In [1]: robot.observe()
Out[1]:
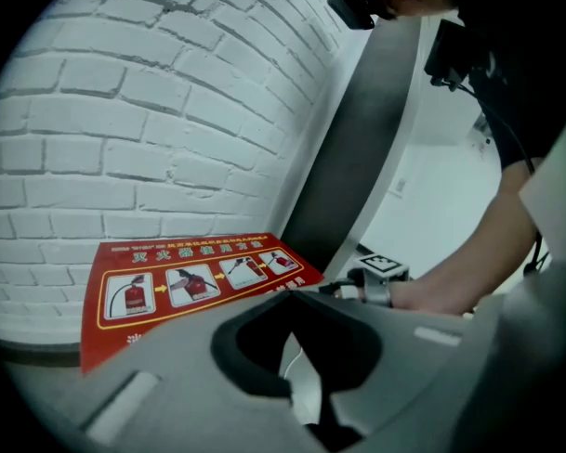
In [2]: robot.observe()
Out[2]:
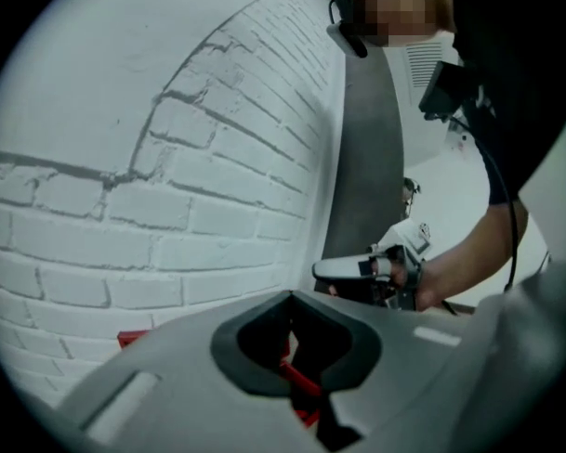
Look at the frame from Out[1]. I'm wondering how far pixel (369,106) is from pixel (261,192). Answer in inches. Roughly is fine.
16

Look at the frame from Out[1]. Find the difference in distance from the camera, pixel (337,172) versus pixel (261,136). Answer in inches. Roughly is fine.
3

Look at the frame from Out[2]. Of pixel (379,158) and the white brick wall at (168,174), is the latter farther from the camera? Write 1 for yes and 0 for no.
0

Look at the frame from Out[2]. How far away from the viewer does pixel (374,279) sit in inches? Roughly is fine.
6

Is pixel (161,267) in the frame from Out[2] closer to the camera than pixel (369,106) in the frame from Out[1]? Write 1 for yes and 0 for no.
1

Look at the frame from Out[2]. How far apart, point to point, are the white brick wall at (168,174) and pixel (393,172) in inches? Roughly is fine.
19

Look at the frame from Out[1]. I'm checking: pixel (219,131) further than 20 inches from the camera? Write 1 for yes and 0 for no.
0

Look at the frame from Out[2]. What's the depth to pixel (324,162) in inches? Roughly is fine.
17

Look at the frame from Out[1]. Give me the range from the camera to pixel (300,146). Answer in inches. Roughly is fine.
15

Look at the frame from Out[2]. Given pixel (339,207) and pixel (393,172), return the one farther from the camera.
pixel (339,207)

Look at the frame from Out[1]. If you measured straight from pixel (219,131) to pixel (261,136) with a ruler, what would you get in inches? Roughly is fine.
4

